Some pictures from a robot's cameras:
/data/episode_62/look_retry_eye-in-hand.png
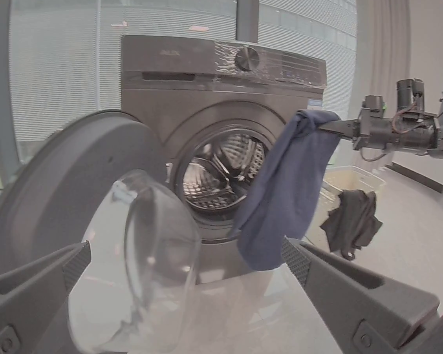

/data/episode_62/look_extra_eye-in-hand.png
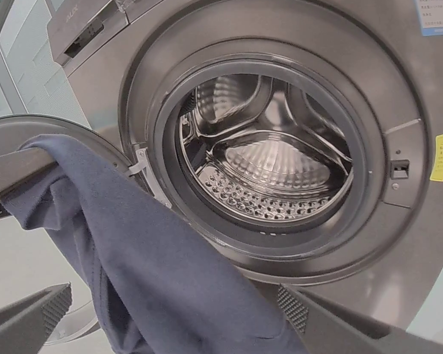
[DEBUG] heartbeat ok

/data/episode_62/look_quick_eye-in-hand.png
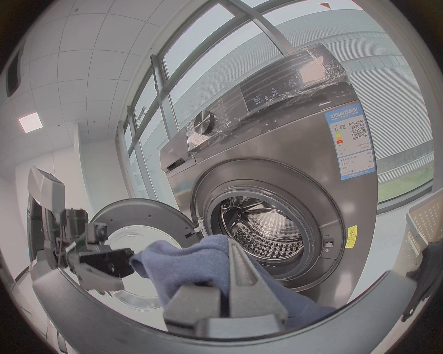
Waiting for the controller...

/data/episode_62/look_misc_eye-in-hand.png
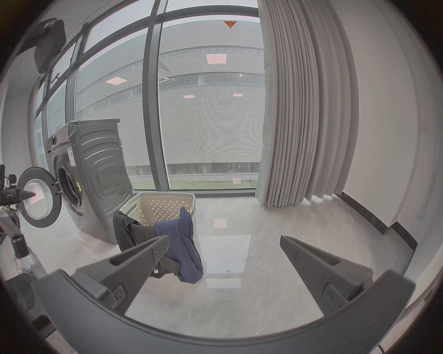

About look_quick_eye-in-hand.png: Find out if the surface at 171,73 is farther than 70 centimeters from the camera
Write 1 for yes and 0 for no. 1
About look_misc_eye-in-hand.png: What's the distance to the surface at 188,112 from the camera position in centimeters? Roughly 100.8 centimeters.
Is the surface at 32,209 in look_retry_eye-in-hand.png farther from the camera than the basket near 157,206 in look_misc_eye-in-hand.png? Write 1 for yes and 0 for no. 0
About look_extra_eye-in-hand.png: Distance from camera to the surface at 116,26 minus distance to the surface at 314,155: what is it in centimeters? Roughly -31.0 centimeters.
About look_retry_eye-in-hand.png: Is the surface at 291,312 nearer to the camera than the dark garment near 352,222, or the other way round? The surface at 291,312.
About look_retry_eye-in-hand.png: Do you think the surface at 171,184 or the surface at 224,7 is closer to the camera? The surface at 171,184.
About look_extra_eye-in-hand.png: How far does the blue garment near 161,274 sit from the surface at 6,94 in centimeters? Roughly 294.0 centimeters.
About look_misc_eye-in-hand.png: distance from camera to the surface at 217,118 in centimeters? Roughly 103.2 centimeters.
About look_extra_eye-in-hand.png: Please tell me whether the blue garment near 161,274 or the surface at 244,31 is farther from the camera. The surface at 244,31.
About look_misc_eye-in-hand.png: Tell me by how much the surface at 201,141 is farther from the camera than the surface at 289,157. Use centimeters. Roughly 25.7 centimeters.
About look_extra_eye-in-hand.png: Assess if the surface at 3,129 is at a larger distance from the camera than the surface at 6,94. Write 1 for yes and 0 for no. 0
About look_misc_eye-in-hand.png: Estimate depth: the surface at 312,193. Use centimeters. Roughly 102.4 centimeters.
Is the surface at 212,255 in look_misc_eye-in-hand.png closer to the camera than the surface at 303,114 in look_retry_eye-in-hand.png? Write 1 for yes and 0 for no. 0
